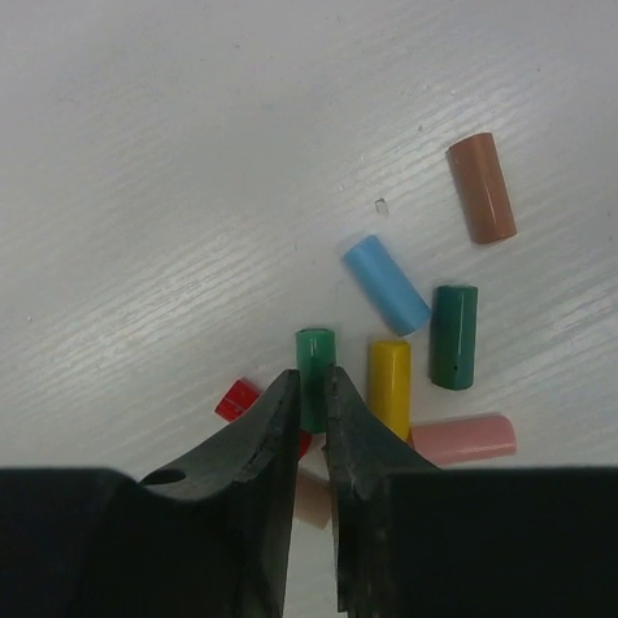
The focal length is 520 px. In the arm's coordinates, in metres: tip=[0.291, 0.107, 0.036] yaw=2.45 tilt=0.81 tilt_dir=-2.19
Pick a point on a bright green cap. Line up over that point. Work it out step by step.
Bright green cap: pixel (313, 352)
Where the gripper would land: (315, 377)
Error right in the image ≈ -0.001 m
Error up in the image ≈ 0.007 m
Image right, in the arm's axes = (cos(yaw), sin(yaw)) = (cos(2.45), sin(2.45)) = (-0.770, 0.638)
Image up, in the arm's axes = (-sin(yaw), cos(yaw)) = (-0.638, -0.770)
Move = error right * image right + error up * image up = -0.001 * (-0.770, 0.638) + 0.007 * (-0.638, -0.770) = (-0.004, -0.006) m
New position = tip + move = (0.291, 0.107) + (-0.004, -0.006) = (0.287, 0.101) m
Distance to move = sqrt((-0.004)^2 + (-0.006)^2) = 0.007 m
Lined up already (within 0.02 m)? 0.007 < 0.02, so yes
